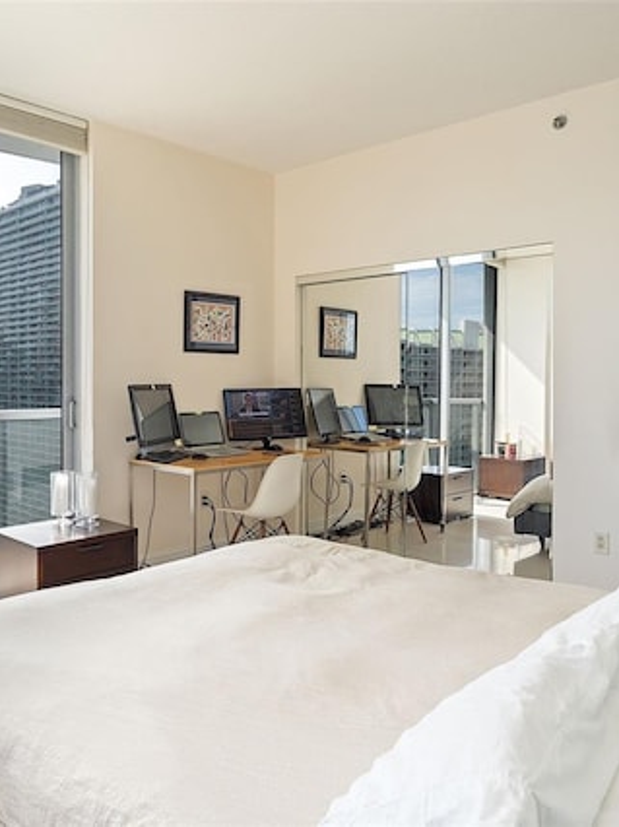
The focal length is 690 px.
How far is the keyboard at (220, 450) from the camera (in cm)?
441.0
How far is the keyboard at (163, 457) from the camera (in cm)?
414.5
